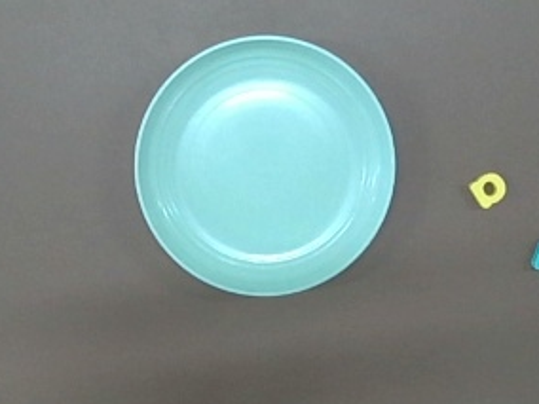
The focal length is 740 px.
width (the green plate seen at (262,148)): 0.20 m
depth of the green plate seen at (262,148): 0.57 m
